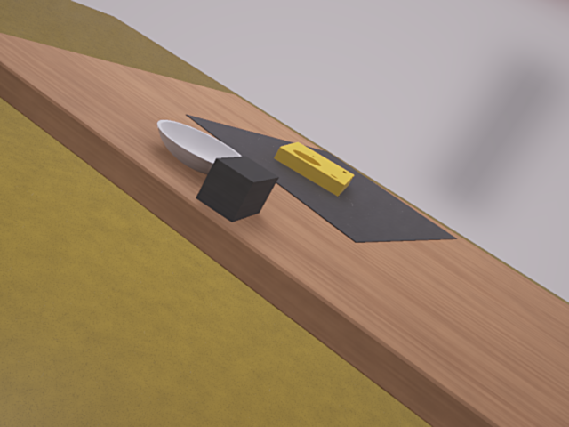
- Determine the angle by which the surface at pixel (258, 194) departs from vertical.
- 0°
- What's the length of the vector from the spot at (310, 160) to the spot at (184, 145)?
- 25.4cm
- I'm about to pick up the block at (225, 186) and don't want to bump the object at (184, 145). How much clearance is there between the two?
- 0.4cm
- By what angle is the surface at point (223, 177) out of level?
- 90°
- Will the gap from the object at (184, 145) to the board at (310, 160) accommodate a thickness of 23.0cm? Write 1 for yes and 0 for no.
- 0
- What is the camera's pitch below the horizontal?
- 16°
